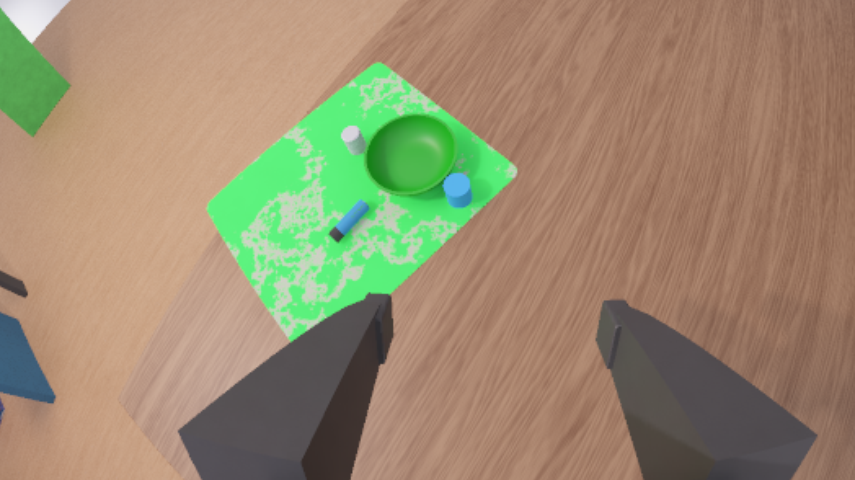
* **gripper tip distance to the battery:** 30.7 centimeters
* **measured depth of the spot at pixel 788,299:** 37.1 centimeters
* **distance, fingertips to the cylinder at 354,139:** 34.7 centimeters
